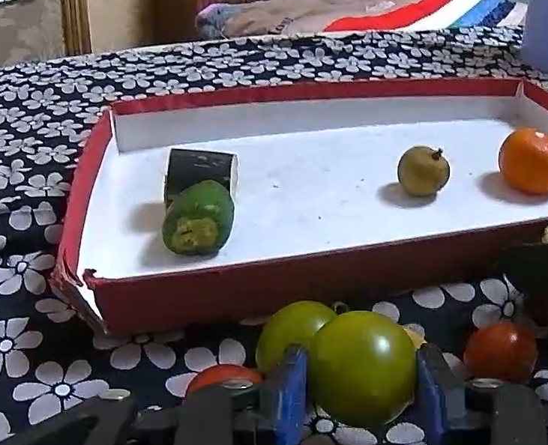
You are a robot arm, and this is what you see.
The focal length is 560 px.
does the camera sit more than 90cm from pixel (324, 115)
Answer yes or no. no
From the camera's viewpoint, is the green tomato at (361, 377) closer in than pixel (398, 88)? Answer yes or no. yes
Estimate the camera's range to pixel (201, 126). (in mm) 371mm
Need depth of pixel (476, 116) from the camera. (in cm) 41.1cm
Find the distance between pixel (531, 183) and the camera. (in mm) 304mm
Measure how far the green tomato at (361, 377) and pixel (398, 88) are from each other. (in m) 0.294m
